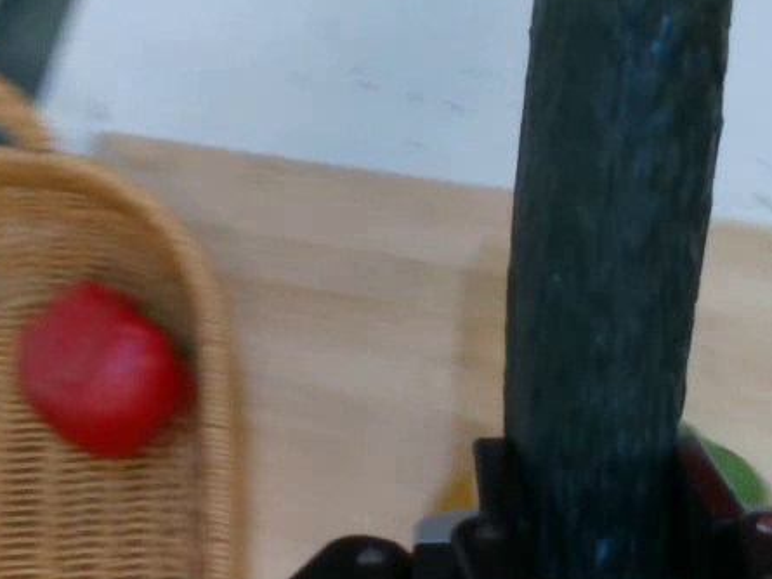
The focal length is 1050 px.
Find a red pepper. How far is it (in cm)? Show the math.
Pixel: (101, 371)
Edges: (42, 310), (162, 436)
Span in the image = sqrt((162 - 42)^2 + (436 - 310)^2) = 174 px
Real span ≈ 7.5 cm
Distance from the camera = focal length * real span / span in the image = 1050 * 7.5 / 174 = 45.3 cm
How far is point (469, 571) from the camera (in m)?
0.12
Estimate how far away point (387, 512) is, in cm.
44.9
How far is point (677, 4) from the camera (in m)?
0.14
